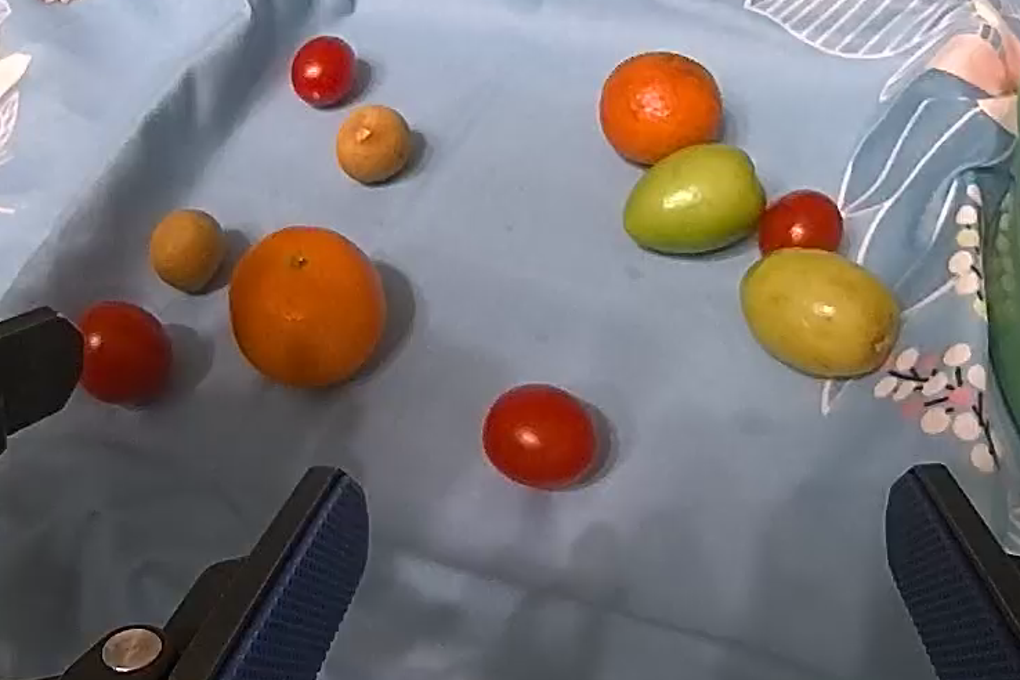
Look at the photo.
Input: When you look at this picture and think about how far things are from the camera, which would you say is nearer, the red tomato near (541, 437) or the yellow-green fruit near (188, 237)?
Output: The red tomato.
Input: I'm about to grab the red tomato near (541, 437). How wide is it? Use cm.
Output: About 2.8 cm.
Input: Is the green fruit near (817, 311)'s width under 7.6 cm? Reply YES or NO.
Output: YES.
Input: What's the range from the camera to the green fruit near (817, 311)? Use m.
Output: About 0.227 m.
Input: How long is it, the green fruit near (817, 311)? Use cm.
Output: About 4.6 cm.
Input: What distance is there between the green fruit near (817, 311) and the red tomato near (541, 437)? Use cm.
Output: About 8.1 cm.
